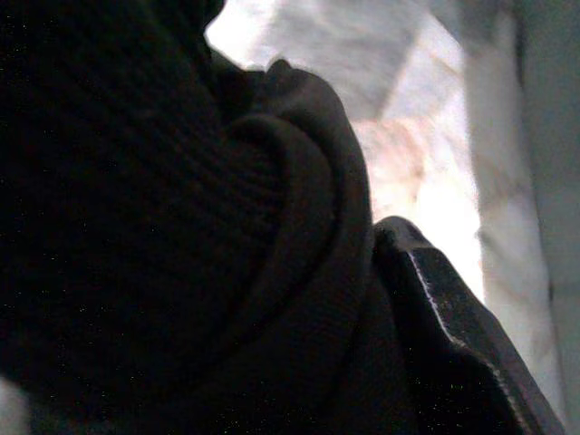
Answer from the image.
Find the depth of point <369, 53>.
Answer:
792 millimeters
From point <458, 17>, how far is point <459, 249>?
Answer:
545 millimeters
Point <418, 239> vs point <527, 32>, which is nearer the lens?
Answer:
Point <418, 239>
